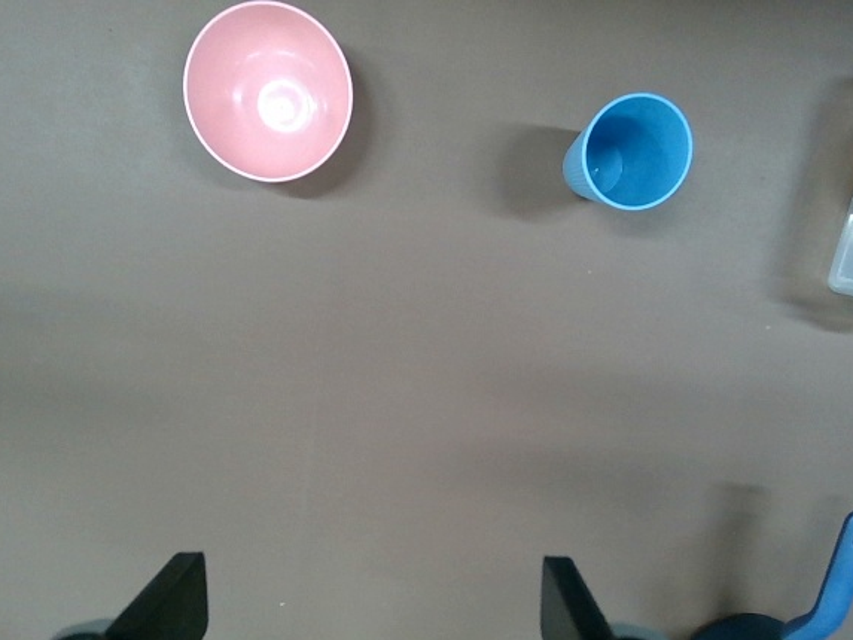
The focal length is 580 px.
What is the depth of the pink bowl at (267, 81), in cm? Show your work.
Actual size: about 13.6 cm
Edges: (208, 150), (327, 31)
Size in pixels = sqrt((327 - 208)^2 + (150 - 31)^2) = 168 px
Depth = focal length * actual size / size in pixels = 580 * 13.6 / 168 = 47.0 cm
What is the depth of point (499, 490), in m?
0.60
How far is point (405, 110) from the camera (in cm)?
51.5
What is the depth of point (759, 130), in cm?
52.4
